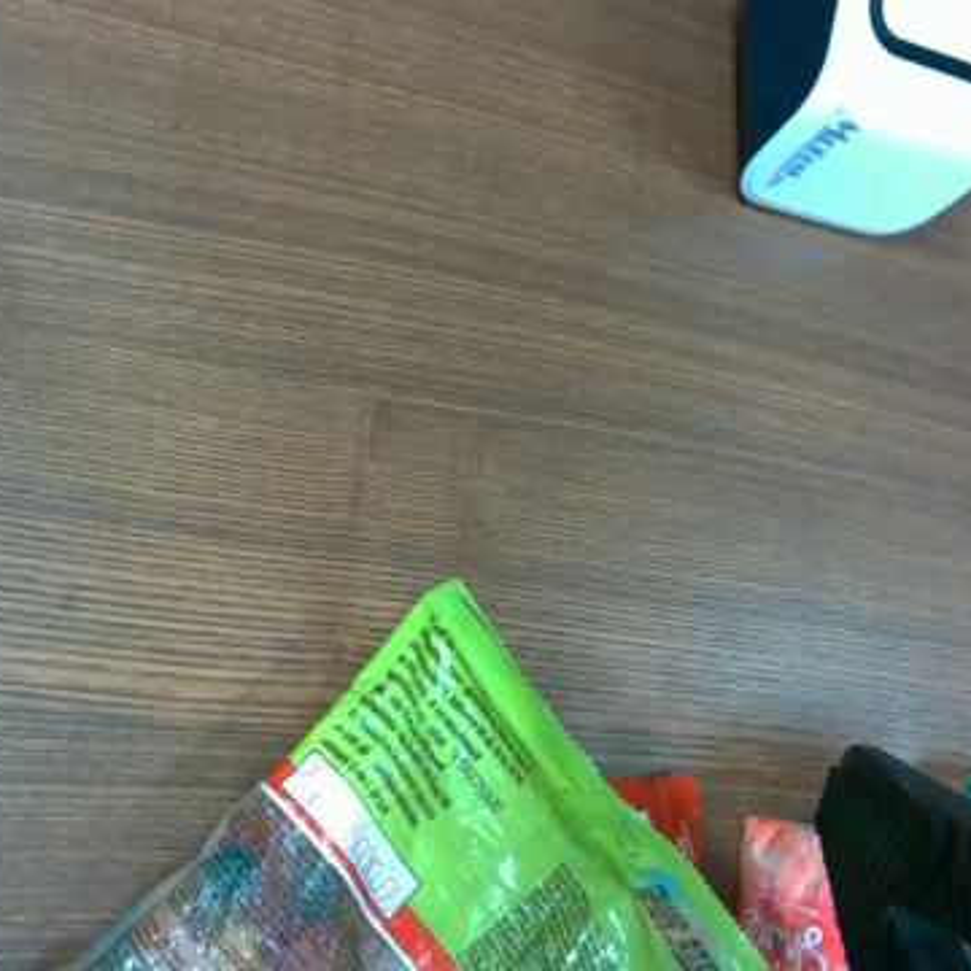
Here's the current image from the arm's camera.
(1) Give the two-axis move, ignoring depth, that centers the gripper on the green packet at pixel (435, 848). In mm, please.
Solution: right: 11 mm; down: 111 mm
(2) Next target the red packet at pixel (783, 894): what gripper-frame move gets the fingertips there (mm)?
Solution: right: 114 mm; down: 145 mm; forward: 104 mm
(3) How far is the green packet at pixel (435, 848) from where the picture was taken (mm)?
Solution: around 226 mm
